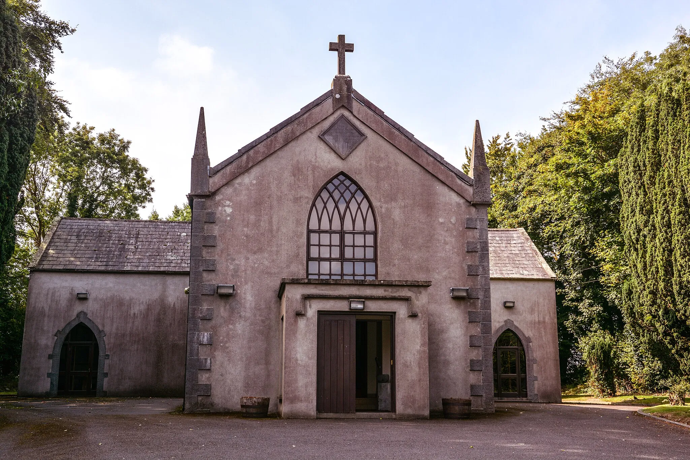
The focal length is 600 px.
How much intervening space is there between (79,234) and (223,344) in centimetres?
1215

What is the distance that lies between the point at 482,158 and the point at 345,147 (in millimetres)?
3817

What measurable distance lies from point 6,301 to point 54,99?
10.5 m

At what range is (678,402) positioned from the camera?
1703 centimetres

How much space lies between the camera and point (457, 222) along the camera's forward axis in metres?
16.4

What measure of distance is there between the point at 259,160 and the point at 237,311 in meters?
4.07

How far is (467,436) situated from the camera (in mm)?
10969

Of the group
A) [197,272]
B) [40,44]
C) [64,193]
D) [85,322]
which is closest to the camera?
[197,272]

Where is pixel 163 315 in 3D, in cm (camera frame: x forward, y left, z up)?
(2244, 679, -321)

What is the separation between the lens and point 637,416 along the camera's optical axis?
15273 mm

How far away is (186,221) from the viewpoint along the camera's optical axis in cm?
2597

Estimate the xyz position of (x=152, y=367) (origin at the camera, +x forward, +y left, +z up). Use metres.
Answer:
(22.00, 7.08, -5.04)

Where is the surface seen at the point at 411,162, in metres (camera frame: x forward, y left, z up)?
(16.62, -1.84, 1.86)

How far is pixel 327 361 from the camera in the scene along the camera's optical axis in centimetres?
1391

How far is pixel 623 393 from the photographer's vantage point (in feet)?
79.9

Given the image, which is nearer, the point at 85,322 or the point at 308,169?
the point at 308,169

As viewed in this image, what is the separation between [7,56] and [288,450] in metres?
17.9

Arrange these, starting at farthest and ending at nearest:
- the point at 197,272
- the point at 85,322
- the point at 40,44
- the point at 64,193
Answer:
the point at 64,193
the point at 40,44
the point at 85,322
the point at 197,272

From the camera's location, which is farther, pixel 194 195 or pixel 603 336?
pixel 603 336

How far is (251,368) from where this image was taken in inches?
591

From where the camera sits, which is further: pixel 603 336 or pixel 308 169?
pixel 603 336

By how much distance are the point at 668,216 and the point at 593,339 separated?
330 inches

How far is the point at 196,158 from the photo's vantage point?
1591 cm
